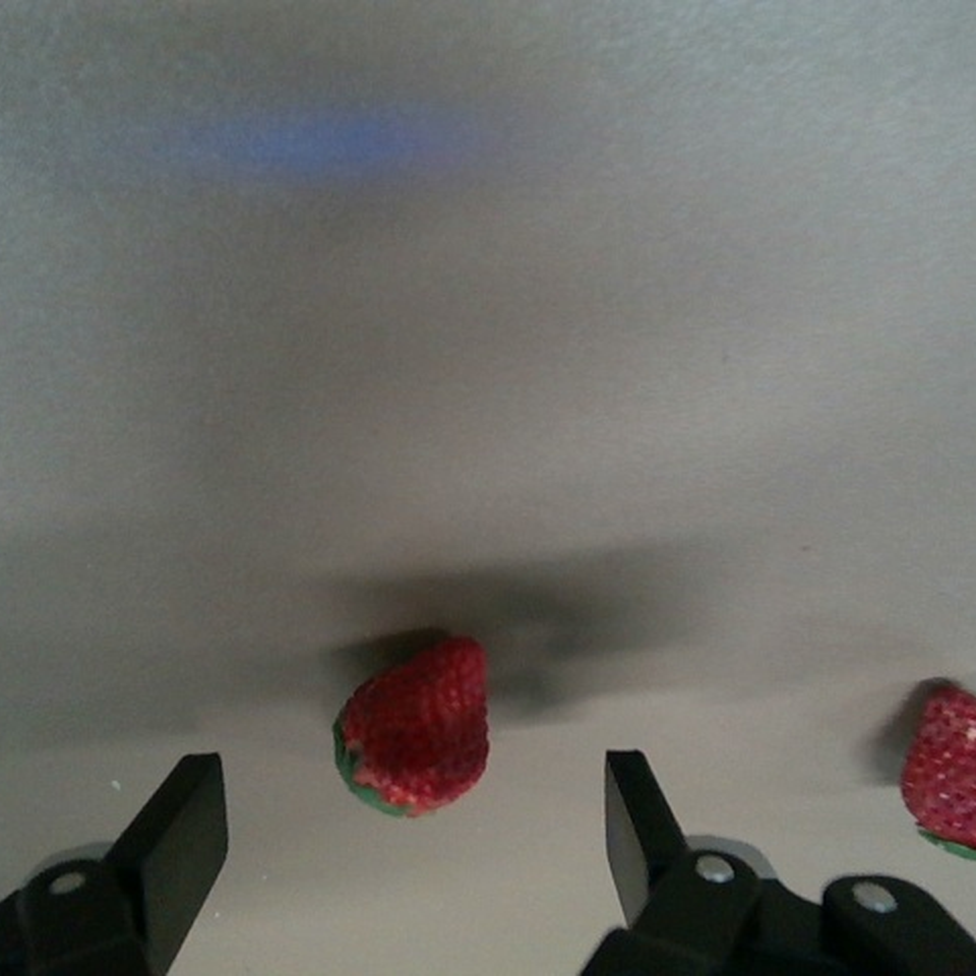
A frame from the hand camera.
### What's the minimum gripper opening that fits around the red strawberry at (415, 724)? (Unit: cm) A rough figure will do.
3

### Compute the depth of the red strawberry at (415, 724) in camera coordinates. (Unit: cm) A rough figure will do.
16

